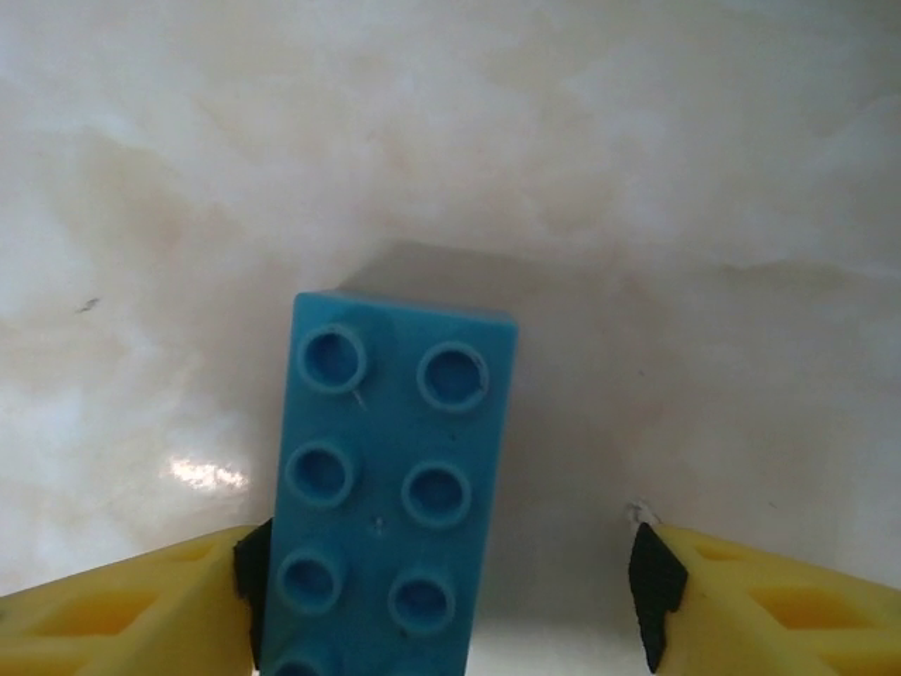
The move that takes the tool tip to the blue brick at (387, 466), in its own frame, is 0.9 cm left, 2.3 cm up and 0.6 cm back.
